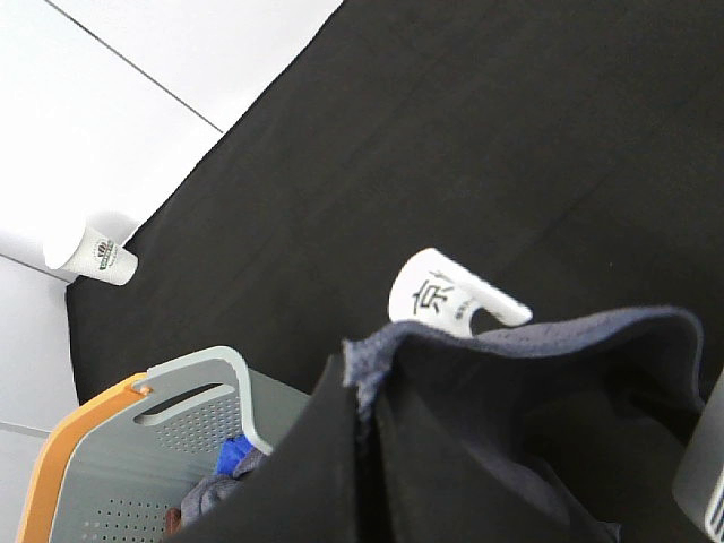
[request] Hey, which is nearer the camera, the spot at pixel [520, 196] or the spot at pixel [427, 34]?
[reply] The spot at pixel [520, 196]
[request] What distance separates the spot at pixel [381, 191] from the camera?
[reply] 67.7 centimetres
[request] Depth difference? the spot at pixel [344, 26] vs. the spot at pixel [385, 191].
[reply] 21.9 centimetres
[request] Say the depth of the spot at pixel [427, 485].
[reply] 7.1 centimetres
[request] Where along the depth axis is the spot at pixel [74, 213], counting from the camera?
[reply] 97.9 centimetres
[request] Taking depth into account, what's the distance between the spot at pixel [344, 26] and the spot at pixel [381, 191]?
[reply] 36.1 centimetres
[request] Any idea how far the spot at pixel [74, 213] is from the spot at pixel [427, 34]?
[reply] 66.8 centimetres
